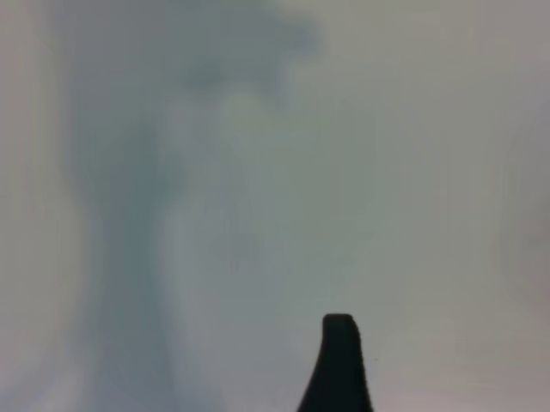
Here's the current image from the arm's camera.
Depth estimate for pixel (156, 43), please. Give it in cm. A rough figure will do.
About 37 cm from the camera.
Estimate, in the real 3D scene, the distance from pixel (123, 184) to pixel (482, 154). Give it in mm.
About 299 mm, straight-line.
